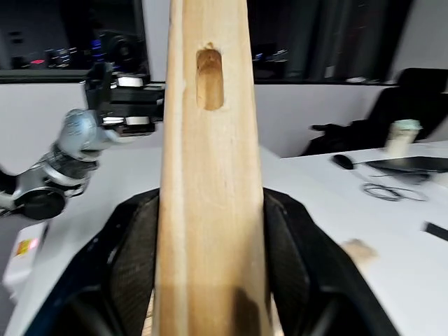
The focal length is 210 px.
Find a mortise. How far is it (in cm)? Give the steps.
Position in the image: (208, 76)
Edges: (197, 79), (222, 79)
Apparent span = 222 − 197 = 25 px
True span ≈ 1.1 cm
Distance = focal length × true span ÷ apparent span = 210 × 1.1 ÷ 25 = 9.2 cm
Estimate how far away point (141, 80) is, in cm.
26.7
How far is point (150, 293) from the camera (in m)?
0.07
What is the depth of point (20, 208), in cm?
31.7
